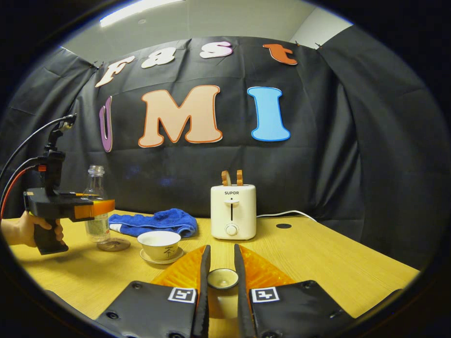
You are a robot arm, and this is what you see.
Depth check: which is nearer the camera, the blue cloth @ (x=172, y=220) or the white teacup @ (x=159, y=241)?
The closer one is the white teacup.
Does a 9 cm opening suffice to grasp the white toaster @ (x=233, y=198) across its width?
No
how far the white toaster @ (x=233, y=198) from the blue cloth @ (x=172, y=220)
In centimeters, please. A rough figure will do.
It comes to 22 cm.
